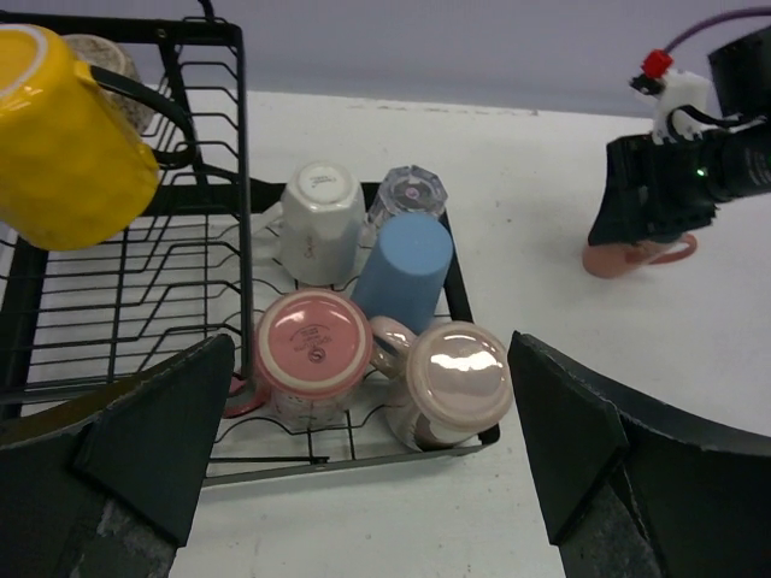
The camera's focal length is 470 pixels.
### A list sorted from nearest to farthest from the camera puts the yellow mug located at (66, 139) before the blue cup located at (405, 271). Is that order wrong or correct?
correct

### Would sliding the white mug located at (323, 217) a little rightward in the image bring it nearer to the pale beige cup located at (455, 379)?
yes

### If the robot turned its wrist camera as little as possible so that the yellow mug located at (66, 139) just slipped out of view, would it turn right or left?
right

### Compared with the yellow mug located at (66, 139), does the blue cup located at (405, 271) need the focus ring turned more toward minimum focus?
no

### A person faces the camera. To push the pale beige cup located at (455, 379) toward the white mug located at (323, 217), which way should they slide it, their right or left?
right

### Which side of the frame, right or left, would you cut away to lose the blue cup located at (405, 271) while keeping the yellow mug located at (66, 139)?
right

